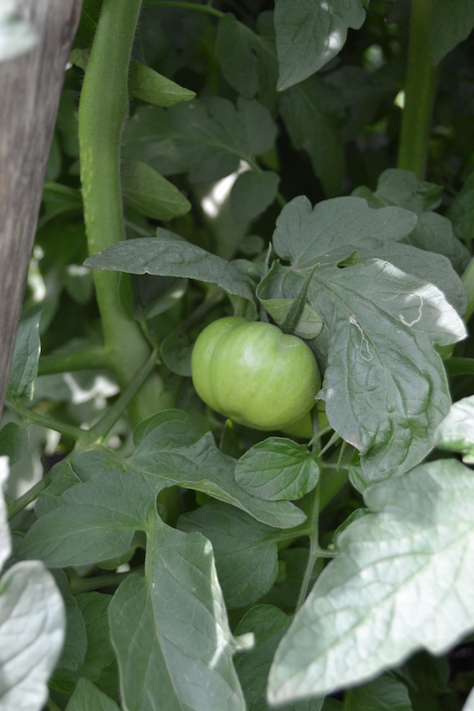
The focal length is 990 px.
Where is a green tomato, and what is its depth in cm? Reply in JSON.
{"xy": [254, 372], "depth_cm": 45.4}
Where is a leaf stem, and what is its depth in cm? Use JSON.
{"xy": [312, 548], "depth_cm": 45.8}
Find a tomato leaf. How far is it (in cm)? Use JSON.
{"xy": [172, 262], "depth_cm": 44.4}
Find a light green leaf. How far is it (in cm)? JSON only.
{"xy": [198, 467], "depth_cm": 47.3}
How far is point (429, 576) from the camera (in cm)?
35.5
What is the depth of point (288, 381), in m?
0.46
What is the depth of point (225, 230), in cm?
69.5
